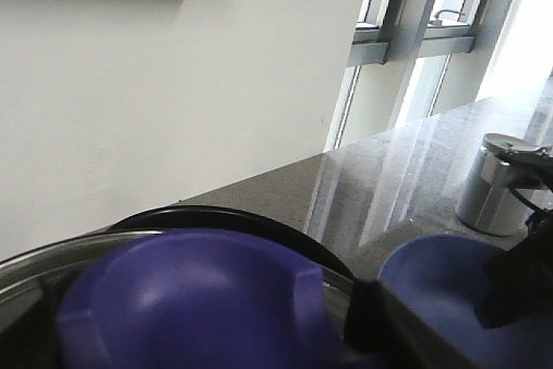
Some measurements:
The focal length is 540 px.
(1) Quick sanity check: is the blue bowl seen at [435, 274] closer than 200 millimetres to the end effector tips?
Solution: No.
